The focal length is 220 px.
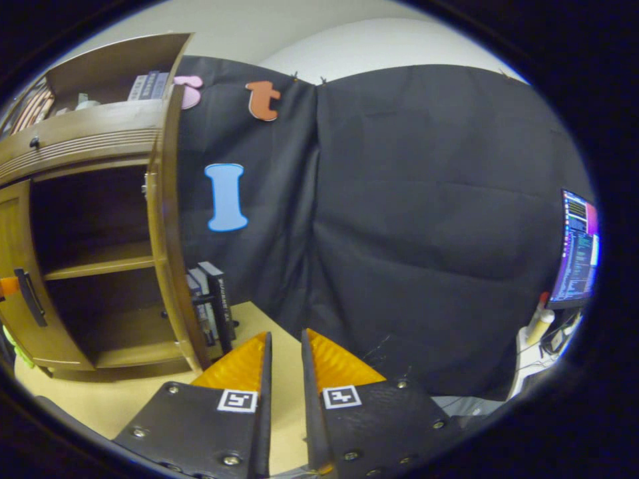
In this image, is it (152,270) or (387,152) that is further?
(387,152)

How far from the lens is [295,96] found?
953mm

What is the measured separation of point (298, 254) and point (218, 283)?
1.852 feet

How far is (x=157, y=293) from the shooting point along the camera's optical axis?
0.586 m

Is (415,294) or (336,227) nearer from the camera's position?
(415,294)

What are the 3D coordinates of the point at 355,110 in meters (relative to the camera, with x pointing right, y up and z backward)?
(0.209, 0.697, -0.851)

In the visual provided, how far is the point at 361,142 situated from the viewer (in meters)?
0.860

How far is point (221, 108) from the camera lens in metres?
0.702

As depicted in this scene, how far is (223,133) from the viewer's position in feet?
2.425

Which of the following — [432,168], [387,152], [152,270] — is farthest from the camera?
[387,152]

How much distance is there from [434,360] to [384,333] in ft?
0.947

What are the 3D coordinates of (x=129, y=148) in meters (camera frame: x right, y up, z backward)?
(-0.318, 0.189, -0.227)

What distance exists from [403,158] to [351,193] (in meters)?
0.298

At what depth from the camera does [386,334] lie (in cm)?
84.6

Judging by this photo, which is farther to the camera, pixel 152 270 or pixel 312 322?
pixel 312 322

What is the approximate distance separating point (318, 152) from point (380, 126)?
1.241 ft

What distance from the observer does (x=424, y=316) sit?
0.720m

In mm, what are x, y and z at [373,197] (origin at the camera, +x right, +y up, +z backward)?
(228, 197, -858)

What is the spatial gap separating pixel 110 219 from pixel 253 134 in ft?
2.424

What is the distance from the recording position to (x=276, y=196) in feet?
3.122

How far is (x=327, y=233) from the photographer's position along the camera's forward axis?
1.046 meters

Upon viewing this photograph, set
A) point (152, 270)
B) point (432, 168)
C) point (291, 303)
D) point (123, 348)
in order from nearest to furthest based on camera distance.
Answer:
point (123, 348), point (152, 270), point (432, 168), point (291, 303)

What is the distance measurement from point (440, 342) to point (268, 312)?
0.856 metres
